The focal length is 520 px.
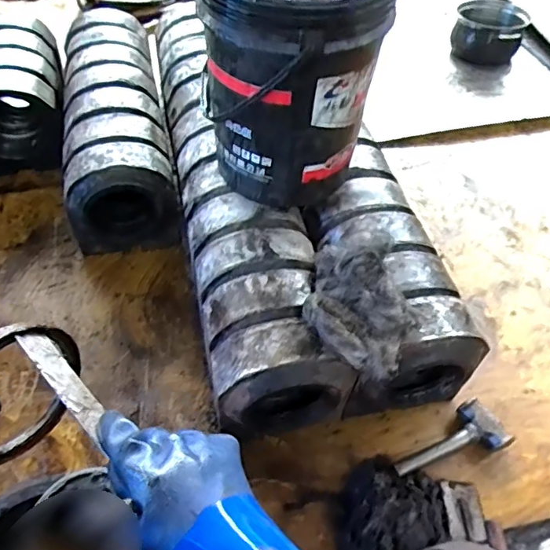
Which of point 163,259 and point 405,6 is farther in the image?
point 405,6

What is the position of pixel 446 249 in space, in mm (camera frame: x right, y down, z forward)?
(411, -61, 1275)

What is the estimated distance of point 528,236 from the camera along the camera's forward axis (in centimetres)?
133.9

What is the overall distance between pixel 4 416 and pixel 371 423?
2.213 feet

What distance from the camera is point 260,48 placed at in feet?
2.374

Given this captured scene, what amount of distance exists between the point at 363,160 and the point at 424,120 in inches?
24.23

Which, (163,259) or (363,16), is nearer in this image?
(363,16)

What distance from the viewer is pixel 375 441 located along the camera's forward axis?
3.153 feet

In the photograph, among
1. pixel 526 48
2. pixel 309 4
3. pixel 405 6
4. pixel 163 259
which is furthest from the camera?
pixel 405 6

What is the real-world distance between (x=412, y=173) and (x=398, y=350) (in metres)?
0.771

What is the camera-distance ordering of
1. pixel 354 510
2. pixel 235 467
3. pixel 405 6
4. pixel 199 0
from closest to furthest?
pixel 235 467 → pixel 199 0 → pixel 354 510 → pixel 405 6

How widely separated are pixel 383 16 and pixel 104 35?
93.3 cm

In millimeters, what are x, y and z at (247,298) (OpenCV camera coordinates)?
(-44, 37, 843)

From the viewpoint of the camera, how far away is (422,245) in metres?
0.967

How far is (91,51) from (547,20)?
75.82 inches

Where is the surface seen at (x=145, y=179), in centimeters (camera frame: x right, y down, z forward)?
(-25.5, -18.8, 102.9)

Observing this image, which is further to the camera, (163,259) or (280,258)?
(163,259)

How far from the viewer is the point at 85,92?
1154 millimetres

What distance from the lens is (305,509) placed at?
34.78 inches

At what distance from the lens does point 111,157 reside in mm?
1027

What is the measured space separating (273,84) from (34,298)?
71.7 cm

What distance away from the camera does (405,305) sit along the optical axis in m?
0.804

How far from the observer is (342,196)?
102.1 cm
